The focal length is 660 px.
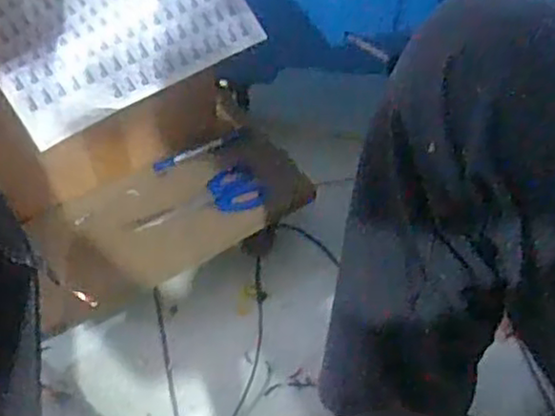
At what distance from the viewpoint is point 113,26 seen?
66.5 centimetres

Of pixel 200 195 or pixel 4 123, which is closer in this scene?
pixel 4 123

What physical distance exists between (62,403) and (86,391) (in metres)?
0.03

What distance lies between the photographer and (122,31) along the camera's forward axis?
0.66 meters

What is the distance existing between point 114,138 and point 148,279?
182 mm

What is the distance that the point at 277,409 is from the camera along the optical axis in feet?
2.30

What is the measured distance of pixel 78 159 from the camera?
0.77 metres

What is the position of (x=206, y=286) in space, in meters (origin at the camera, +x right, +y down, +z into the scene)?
(-0.087, 0.096, 0.797)

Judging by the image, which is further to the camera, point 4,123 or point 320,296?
point 320,296

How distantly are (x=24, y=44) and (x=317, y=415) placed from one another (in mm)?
516

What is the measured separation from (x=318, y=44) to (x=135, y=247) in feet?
1.07

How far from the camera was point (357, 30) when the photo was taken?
2.627 feet

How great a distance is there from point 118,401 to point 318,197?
33.2 centimetres

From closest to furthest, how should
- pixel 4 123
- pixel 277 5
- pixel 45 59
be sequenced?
pixel 45 59 → pixel 4 123 → pixel 277 5

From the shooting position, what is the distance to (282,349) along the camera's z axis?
0.76 metres

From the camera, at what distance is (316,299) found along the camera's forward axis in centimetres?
79.1

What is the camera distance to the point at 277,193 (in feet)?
2.60

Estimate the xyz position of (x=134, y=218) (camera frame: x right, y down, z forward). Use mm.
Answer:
(-165, 12, 757)

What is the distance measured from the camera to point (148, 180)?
31.31 inches

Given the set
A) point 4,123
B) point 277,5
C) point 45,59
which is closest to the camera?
point 45,59

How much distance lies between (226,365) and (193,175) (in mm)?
232

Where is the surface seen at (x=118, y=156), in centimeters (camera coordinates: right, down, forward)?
(-19.0, -6.0, 79.0)

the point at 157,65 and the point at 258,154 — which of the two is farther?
the point at 258,154
